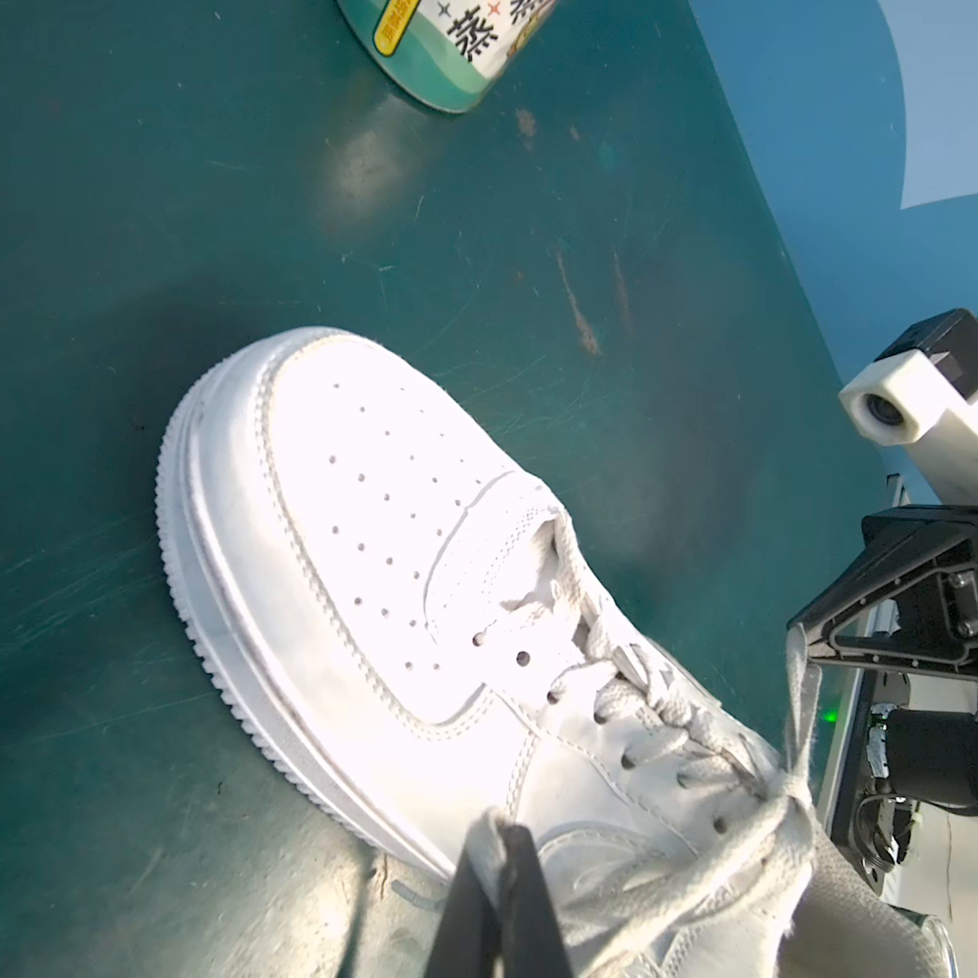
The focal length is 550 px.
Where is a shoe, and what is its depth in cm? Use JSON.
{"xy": [425, 660], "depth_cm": 13.7}
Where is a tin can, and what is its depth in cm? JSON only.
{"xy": [442, 46], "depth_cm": 20.6}
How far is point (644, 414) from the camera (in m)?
0.297
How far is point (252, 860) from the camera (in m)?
0.149
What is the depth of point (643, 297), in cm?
31.3
